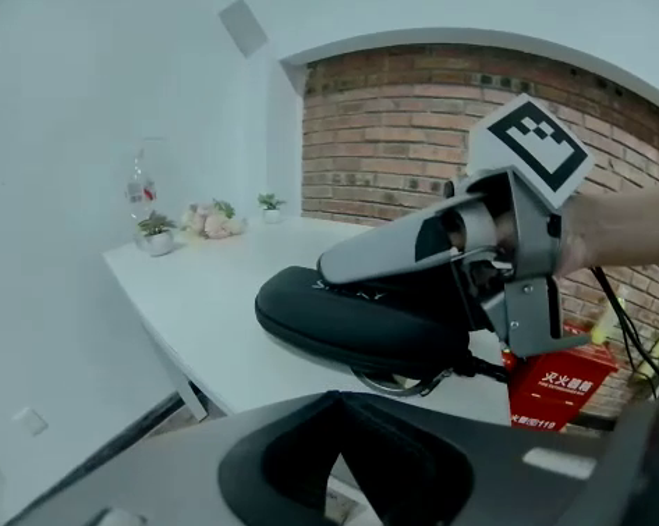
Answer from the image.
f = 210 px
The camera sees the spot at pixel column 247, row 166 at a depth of 832mm.
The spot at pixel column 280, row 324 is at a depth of 135mm.
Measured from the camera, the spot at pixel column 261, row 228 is 579mm away.
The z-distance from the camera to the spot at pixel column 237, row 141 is 790mm.
